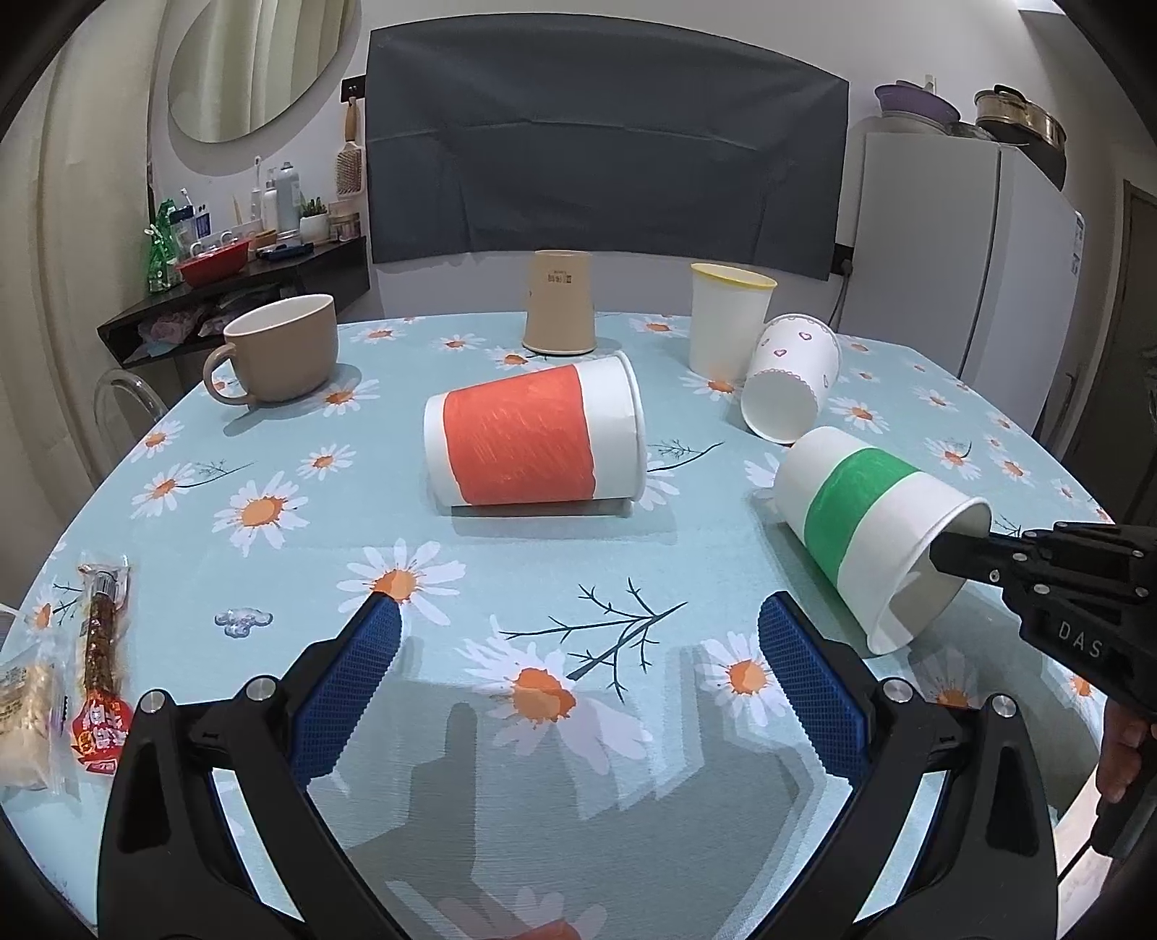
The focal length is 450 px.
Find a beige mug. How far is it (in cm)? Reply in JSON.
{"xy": [283, 347], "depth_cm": 26.6}
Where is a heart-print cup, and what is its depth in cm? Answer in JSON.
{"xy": [793, 370], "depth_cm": 24.8}
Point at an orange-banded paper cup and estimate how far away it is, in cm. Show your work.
Pixel: (552, 435)
Opposite edges: (425, 438), (643, 424)
Span in the image = sqrt((643 - 425)^2 + (438 - 424)^2) = 218 px
Real span ≈ 9.1 cm
Depth = focal length * real span / span in the image = 450 * 9.1 / 218 = 18.8 cm
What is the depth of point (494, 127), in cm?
73.7
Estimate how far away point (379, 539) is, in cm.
19.1
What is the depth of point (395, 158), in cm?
74.8
